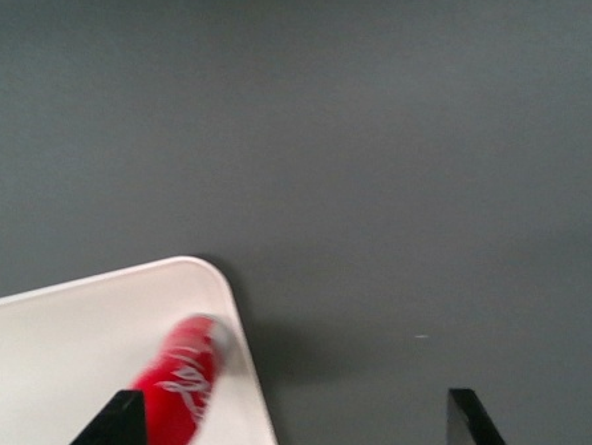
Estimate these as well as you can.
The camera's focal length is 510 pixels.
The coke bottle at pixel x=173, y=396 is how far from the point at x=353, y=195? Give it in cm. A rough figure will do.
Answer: 19 centimetres
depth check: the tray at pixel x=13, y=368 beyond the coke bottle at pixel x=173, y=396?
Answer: yes
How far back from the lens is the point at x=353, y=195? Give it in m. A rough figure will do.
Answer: 0.39 metres
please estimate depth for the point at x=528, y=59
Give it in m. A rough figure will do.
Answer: 0.37 metres
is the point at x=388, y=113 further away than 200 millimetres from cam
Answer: yes
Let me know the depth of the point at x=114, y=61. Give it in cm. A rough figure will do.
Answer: 38 centimetres
